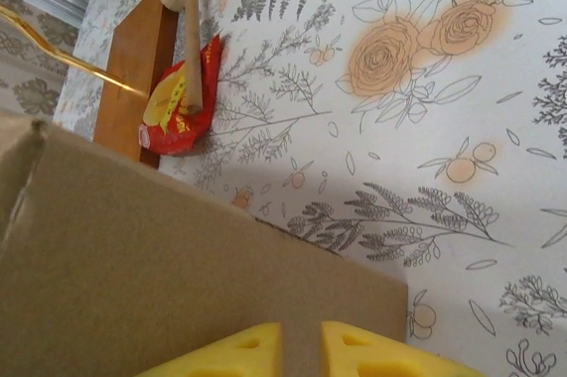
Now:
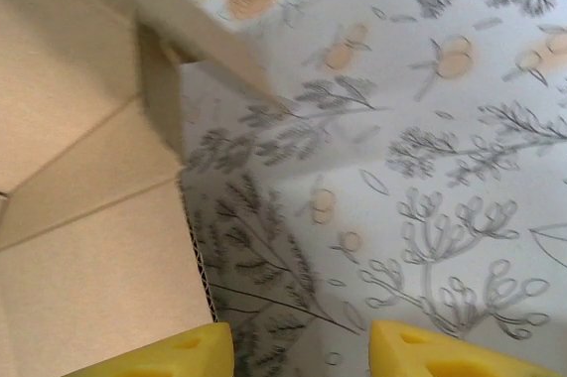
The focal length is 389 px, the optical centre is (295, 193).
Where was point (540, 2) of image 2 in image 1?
out of view
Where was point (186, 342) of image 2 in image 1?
on the gripper
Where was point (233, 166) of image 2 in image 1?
[334, 247]
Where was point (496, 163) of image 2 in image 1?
out of view
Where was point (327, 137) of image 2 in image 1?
[437, 252]
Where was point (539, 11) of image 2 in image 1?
out of view
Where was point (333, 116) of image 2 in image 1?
[446, 233]
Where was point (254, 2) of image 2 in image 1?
[375, 82]
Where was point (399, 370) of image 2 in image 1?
on the gripper
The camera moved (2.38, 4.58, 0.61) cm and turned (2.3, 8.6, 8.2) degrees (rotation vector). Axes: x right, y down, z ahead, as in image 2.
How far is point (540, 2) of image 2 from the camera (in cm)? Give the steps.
In image 1: out of view, so can't triangulate
Depth ≈ 11.8 cm
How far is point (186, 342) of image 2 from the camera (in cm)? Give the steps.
In image 1: it moves with the camera, so can't triangulate
Depth ≈ 8.0 cm
